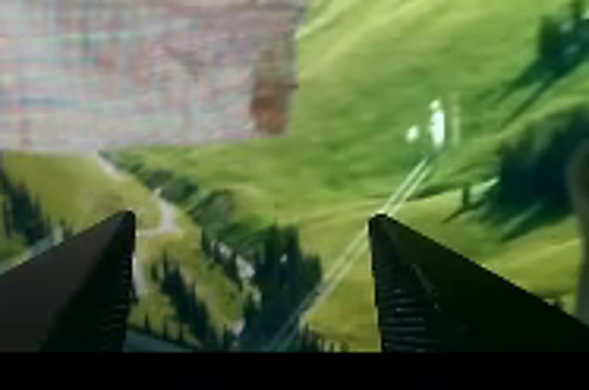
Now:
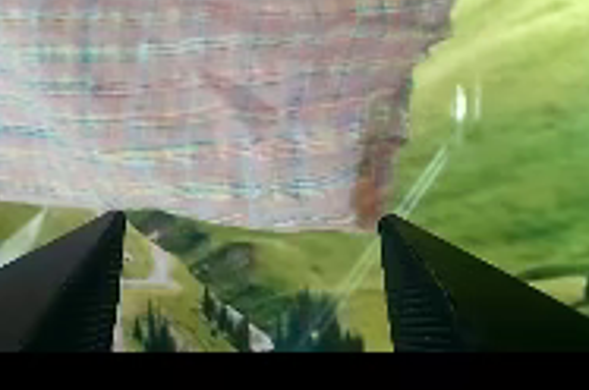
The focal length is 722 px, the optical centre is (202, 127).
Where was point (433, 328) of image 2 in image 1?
on the gripper
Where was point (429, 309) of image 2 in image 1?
on the gripper
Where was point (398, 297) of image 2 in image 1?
on the gripper
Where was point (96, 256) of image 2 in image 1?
on the gripper
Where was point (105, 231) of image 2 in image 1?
on the gripper
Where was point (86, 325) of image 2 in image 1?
on the gripper
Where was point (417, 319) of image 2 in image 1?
on the gripper
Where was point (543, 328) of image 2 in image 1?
on the gripper
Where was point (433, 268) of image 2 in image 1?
on the gripper
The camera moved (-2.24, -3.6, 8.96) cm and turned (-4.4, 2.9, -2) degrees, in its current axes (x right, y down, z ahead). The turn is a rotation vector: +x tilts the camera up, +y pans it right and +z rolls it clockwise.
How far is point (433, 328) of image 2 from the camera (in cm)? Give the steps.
In image 1: it moves with the camera, so can't triangulate
Depth by eye ~ 13.9 cm
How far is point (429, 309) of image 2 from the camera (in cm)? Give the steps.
In image 1: it moves with the camera, so can't triangulate
Depth by eye ~ 14.1 cm
